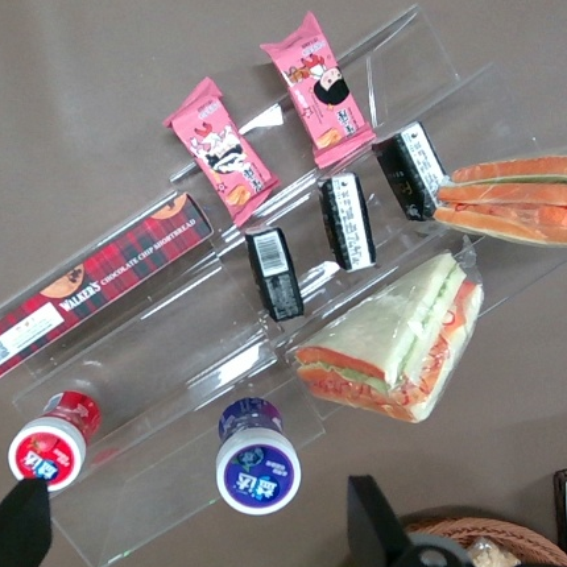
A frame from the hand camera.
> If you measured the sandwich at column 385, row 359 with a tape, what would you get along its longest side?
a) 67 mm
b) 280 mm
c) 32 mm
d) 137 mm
d
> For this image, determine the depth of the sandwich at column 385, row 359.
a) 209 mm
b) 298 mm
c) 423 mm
b
